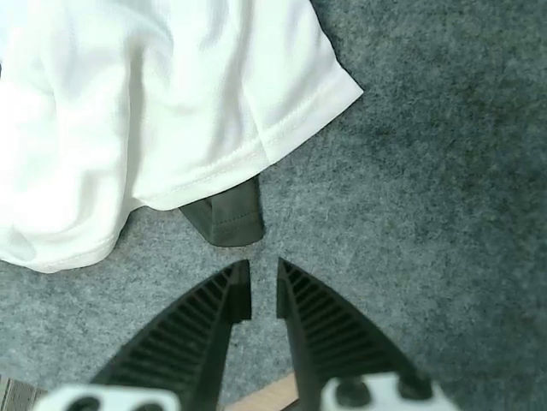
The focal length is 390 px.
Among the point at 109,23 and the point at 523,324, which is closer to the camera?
the point at 109,23

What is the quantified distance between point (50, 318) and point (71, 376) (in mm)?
43

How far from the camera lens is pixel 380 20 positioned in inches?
8.23

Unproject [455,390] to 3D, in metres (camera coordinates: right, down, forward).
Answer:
(0.116, 0.116, 0.244)

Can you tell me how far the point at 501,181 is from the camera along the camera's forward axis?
22.3 centimetres

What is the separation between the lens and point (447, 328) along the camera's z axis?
241 millimetres

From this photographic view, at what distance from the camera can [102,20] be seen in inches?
6.41

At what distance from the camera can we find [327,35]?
0.695 ft

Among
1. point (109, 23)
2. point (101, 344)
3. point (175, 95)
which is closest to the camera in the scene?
point (109, 23)

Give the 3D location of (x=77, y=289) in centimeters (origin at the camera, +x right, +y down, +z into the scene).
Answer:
(-12.7, 5.4, 25.3)

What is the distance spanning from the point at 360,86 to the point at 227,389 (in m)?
0.209

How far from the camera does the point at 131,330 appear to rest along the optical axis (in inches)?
10.07

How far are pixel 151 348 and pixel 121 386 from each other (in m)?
0.012

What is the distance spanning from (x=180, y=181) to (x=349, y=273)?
0.374ft

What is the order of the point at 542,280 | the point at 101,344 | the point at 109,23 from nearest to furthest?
the point at 109,23 → the point at 542,280 → the point at 101,344

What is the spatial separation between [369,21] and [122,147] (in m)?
0.146

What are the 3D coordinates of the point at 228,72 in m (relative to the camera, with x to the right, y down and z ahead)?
(-0.021, -0.065, 0.188)

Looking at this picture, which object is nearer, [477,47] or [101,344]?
[477,47]

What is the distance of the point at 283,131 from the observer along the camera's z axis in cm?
21.2

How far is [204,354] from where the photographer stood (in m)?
0.085

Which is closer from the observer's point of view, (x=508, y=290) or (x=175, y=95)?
(x=175, y=95)

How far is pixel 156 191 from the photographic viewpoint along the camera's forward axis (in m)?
0.217

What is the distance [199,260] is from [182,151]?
7.4cm
